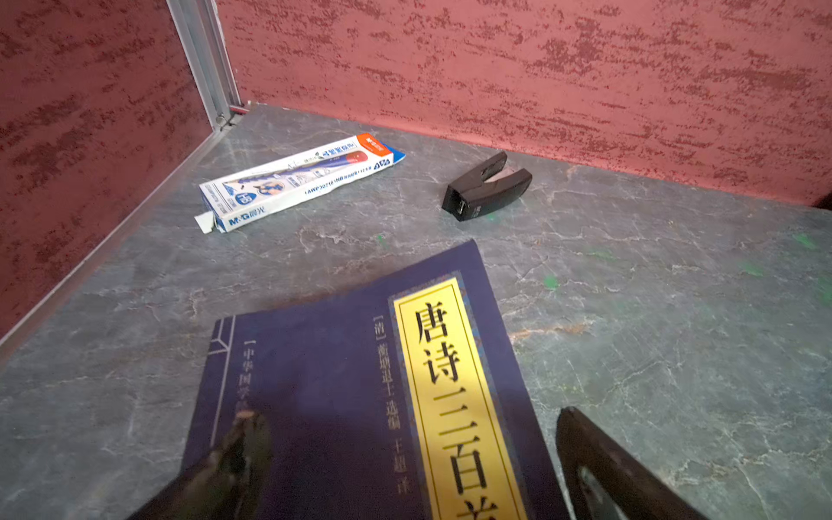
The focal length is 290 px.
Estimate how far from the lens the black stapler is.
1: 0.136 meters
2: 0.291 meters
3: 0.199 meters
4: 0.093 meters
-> 2
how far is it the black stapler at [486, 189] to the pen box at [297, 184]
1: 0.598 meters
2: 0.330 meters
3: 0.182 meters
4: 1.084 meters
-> 3
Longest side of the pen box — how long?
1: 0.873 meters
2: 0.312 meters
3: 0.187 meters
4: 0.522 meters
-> 3
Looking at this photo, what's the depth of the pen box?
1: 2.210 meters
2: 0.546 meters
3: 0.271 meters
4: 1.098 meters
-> 3
